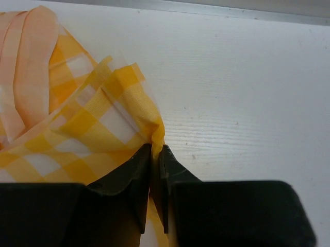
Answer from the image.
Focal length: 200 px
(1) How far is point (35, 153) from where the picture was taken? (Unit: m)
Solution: 0.212
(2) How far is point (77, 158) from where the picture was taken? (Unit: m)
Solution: 0.212
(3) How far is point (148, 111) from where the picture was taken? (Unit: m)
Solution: 0.156
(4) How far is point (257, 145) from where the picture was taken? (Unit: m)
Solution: 0.271
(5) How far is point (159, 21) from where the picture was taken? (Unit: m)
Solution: 0.284
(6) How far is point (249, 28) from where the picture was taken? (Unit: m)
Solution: 0.299
